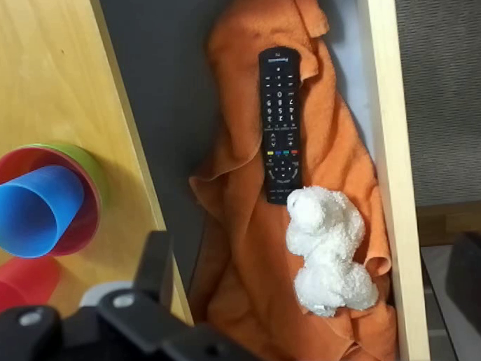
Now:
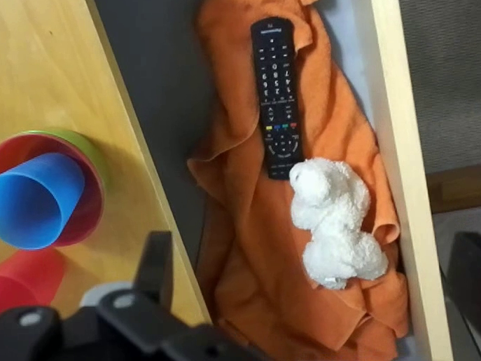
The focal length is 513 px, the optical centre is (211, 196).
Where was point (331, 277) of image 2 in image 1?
[320, 304]
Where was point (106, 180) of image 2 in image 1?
[104, 195]
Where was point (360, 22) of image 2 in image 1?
[365, 58]
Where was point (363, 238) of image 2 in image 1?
[354, 269]
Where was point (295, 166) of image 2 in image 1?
[293, 192]
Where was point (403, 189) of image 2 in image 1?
[394, 225]
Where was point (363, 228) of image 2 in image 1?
[355, 258]
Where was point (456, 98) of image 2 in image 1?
[464, 132]
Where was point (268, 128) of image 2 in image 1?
[269, 153]
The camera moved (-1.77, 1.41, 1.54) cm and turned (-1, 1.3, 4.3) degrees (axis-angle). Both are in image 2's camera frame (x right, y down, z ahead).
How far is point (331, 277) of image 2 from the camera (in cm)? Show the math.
Same point in image 1: (320, 304)
Lens distortion: small
With the camera's turn undone = (320, 304) rotated by (1, -1.3, -4.3) degrees = (315, 286)
Disparity in x = 315 − 331 = -16 px
Pixels from centre = 315 − 211 = 104 px
Depth = (focal length × move right − pixels from centre × move ahead) ÷ disparity = (513 × (-1.77) − 104 × 1.54) ÷ (-16) = (-908.01 − 160.16) ÷ (-16) = -1068.17 ÷ (-16) = 66.8 cm
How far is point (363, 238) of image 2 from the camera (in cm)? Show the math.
Same point in image 1: (354, 269)
Lens distortion: small
With the camera's turn undone = (354, 269) rotated by (1, -1.3, -4.3) degrees = (346, 249)
Disparity in x = 346 − 363 = -17 px
Pixels from centre = 346 − 211 = 135 px
Depth = (focal length × move right − pixels from centre × move ahead) ÷ disparity = (513 × (-1.77) − 135 × 1.54) ÷ (-17) = (-908.01 − 207.9) ÷ (-17) = -1115.91 ÷ (-17) = 65.6 cm
